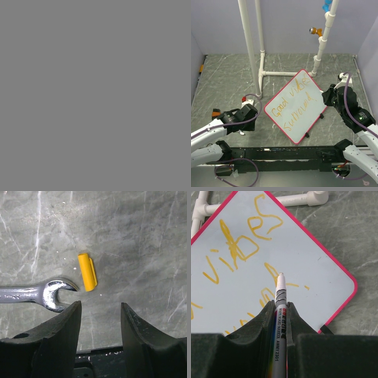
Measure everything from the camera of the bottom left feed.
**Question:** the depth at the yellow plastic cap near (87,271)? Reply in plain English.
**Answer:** That's 18.6 cm.

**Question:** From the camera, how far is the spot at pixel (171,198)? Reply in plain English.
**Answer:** The camera is 16.5 cm from the spot at pixel (171,198).

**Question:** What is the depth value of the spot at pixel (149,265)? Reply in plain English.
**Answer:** It's about 19.0 cm away.

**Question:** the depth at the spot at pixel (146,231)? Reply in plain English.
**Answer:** I'd estimate 17.7 cm.

